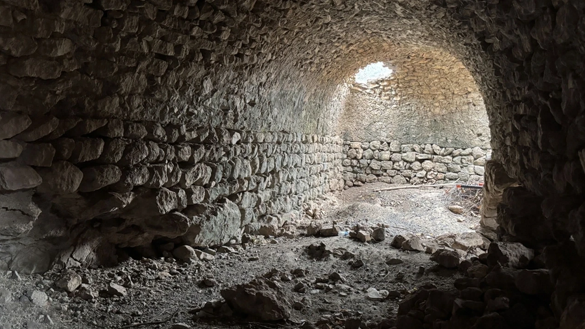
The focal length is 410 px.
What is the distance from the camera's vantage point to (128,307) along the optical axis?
2743 mm

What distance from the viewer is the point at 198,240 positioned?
3.95 meters

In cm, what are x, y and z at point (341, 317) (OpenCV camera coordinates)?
(32, 100, 270)

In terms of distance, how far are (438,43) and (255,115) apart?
7.86 ft

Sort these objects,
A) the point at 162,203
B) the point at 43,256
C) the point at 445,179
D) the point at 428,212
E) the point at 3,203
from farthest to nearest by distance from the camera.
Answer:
the point at 445,179 → the point at 428,212 → the point at 162,203 → the point at 43,256 → the point at 3,203

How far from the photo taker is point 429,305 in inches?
91.0

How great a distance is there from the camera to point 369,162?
985 centimetres

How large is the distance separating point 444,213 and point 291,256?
4501 millimetres

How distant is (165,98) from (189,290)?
4.98 feet

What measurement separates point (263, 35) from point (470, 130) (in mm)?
6531

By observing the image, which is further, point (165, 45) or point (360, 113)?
point (360, 113)

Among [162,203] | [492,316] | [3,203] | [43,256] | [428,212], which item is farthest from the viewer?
[428,212]

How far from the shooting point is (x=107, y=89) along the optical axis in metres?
2.81

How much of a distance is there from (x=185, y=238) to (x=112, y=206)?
0.99 m

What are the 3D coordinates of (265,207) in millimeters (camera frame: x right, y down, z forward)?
(-346, 546, 5262)

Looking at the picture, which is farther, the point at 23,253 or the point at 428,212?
the point at 428,212

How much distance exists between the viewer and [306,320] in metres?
2.67

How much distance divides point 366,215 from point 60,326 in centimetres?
532

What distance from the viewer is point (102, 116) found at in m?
2.84

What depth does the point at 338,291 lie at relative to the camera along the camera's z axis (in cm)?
324

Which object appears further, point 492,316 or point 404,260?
point 404,260

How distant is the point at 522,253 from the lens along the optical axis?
2410mm

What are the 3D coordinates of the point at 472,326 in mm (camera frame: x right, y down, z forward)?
(863, 775, 1977)
